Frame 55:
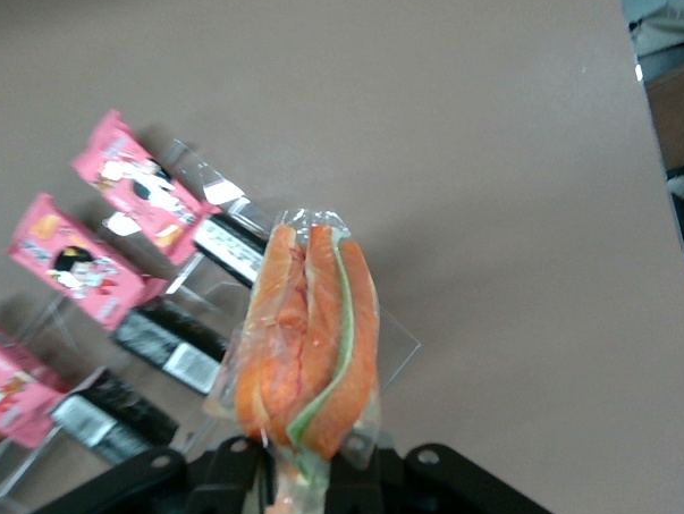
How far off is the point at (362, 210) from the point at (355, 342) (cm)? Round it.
31 cm.
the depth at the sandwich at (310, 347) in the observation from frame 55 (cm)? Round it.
12 cm.
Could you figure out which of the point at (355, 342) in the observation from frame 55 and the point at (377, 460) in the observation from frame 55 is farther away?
The point at (355, 342) in the observation from frame 55.
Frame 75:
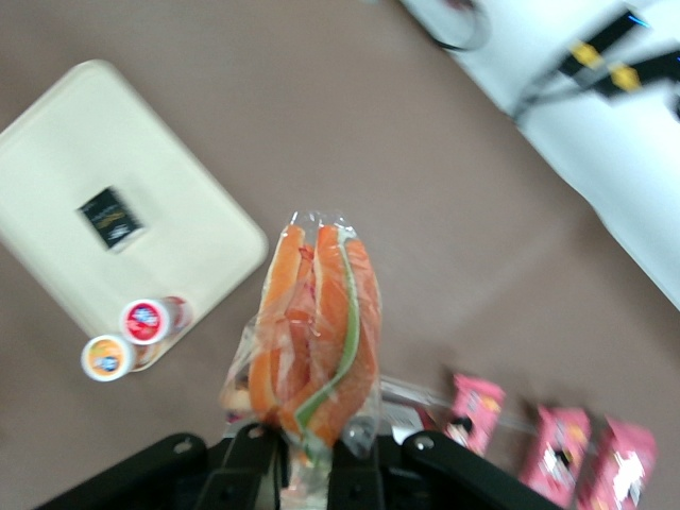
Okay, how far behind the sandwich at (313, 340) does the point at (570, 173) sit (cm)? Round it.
44 cm.
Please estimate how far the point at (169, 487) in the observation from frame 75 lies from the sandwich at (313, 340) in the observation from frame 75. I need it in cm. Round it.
5 cm.
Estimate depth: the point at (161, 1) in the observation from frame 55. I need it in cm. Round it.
40 cm.
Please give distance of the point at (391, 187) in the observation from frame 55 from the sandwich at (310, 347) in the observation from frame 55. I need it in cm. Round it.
32 cm.
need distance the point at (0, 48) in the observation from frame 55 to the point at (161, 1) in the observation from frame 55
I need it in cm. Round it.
15 cm.
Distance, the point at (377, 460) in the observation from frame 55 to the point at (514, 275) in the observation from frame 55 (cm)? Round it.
38 cm.
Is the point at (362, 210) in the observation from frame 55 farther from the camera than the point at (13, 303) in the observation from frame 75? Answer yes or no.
No.
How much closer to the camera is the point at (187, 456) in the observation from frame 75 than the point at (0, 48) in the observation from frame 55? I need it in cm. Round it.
28 cm.
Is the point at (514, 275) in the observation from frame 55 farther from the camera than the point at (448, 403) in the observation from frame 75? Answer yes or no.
No.
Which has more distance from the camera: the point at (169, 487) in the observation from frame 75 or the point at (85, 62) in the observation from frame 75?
The point at (85, 62) in the observation from frame 75.
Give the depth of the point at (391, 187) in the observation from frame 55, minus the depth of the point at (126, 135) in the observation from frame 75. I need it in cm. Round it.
-14 cm.
